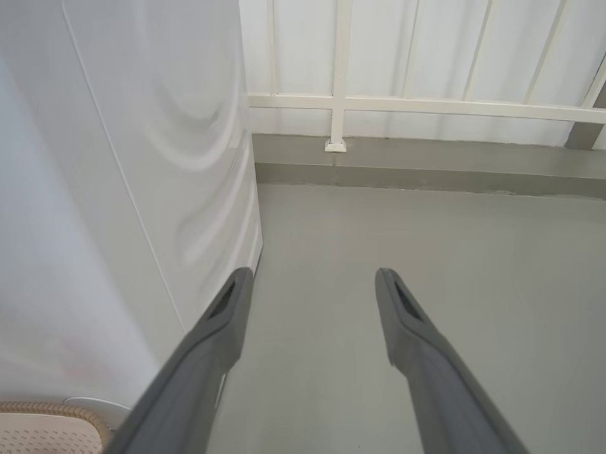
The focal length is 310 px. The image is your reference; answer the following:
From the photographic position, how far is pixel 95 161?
0.178 meters

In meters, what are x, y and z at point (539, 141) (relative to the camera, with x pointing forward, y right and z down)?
(1.015, 0.791, -0.287)

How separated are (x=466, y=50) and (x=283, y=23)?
0.513 meters

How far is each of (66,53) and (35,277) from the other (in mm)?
146

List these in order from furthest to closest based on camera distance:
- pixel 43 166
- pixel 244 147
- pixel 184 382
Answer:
pixel 244 147 > pixel 43 166 > pixel 184 382

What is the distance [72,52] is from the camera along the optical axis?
15.5 cm

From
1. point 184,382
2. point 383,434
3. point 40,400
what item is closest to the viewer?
point 184,382

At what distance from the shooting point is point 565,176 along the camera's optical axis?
85.3cm

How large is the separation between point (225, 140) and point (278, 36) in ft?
1.956

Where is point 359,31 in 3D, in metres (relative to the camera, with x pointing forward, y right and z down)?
(0.839, 0.154, -0.540)

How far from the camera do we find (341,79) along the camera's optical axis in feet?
2.684

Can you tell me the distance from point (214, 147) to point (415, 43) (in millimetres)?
740

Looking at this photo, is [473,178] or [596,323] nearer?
[596,323]

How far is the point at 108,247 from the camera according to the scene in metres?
0.195

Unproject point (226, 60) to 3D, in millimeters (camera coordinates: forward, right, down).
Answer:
(404, -101, -221)

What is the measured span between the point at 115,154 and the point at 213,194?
18.4 cm

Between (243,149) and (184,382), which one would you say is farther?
(243,149)

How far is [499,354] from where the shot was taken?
0.494m

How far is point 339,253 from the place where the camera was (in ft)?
2.270

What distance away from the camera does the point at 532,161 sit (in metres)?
0.926

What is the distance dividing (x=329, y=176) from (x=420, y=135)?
0.375 meters

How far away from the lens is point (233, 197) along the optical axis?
18.21 inches
